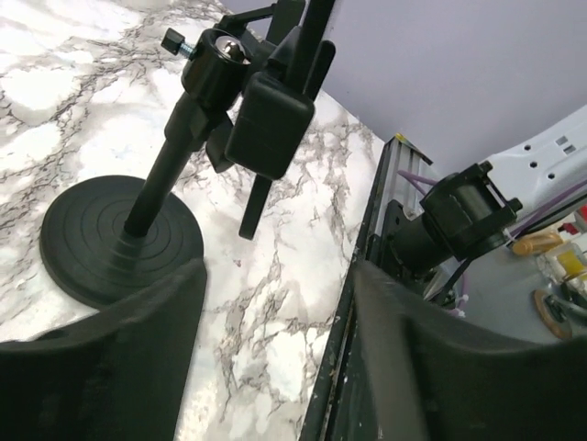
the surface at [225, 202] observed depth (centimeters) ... 35.1
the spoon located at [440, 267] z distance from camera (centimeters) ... spoon not found
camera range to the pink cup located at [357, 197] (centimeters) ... not found
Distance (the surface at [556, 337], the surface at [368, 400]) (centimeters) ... 46.2
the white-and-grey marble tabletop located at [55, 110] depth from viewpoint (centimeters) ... 30.0
